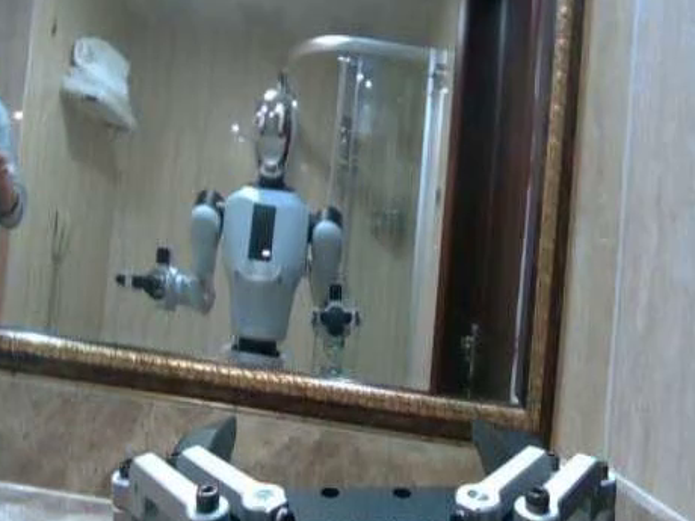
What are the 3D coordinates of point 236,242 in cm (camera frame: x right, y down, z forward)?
(-34.5, -4.1, 151.0)

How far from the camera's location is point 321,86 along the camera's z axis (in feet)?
8.702

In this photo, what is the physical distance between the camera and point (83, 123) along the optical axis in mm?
2438

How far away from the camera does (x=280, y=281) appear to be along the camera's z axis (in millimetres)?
1512

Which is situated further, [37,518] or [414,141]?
[414,141]

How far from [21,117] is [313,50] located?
1312 millimetres

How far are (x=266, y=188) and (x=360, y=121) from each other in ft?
3.642

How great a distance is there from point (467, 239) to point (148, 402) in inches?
55.34

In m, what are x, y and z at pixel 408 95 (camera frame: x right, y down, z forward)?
(0.308, -0.631, 2.551)

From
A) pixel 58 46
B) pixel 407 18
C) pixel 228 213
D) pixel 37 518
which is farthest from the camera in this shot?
pixel 407 18

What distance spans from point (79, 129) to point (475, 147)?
6.226 ft

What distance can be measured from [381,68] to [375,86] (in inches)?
2.87

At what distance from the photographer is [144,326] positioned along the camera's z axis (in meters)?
2.724

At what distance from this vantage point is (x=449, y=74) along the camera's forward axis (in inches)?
90.17

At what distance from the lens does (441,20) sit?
2.605 metres

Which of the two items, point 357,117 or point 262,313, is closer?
point 262,313

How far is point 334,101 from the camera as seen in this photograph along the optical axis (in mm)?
2656

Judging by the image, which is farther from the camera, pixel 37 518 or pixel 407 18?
pixel 407 18

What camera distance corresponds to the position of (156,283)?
114.1cm

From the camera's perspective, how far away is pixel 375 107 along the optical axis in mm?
2551

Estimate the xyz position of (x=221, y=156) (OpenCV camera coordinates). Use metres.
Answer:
(-0.750, -0.461, 2.894)

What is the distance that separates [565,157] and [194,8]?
8.676ft

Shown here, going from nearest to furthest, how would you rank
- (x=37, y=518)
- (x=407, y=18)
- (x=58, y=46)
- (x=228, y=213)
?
(x=37, y=518), (x=228, y=213), (x=58, y=46), (x=407, y=18)
